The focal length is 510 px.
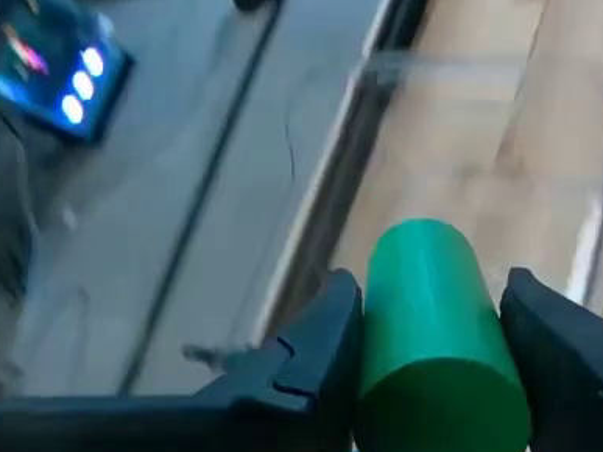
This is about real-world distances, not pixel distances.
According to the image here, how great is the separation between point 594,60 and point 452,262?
248 mm

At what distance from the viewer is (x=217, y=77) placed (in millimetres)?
2105

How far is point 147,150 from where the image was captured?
2252 mm

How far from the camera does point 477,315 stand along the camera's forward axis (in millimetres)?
89

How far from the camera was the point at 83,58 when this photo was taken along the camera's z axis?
2448 mm

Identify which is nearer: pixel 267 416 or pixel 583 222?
pixel 267 416

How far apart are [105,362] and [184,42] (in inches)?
54.59

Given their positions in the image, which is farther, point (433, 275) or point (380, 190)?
point (380, 190)

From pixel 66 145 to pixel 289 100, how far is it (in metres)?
1.46

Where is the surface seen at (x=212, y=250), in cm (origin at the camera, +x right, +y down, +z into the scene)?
(-29.1, 8.0, 177.9)

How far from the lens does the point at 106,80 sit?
2.50 metres

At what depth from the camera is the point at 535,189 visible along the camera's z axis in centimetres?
27.8

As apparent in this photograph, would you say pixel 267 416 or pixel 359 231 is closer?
pixel 267 416

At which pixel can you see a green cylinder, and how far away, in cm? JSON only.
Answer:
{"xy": [432, 346], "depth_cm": 8.0}

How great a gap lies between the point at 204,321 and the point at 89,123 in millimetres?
1296

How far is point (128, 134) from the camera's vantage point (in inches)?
93.91

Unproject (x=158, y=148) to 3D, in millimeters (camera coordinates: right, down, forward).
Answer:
(-584, -323, 2205)

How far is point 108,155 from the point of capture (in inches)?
96.22
